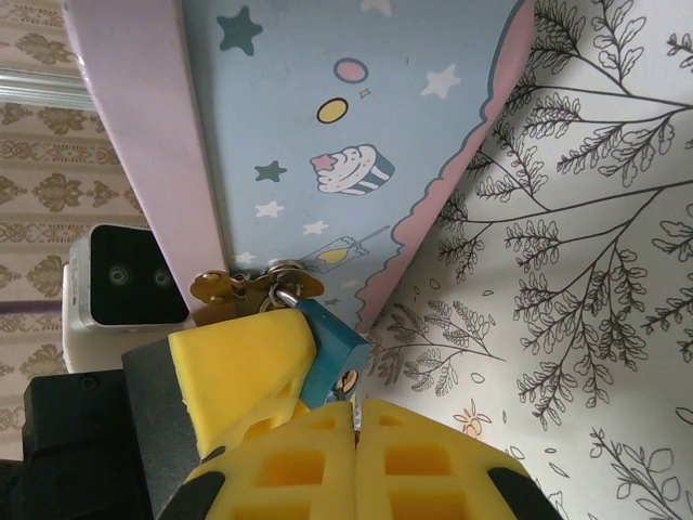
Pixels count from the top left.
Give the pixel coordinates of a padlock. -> column 334, row 345
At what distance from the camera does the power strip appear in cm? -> I can't tell, because I don't see any power strip.
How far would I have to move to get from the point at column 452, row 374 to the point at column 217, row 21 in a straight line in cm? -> Around 12.5 centimeters, point to point.
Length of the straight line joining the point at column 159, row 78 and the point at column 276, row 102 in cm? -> About 1.8 centimeters, straight-line.
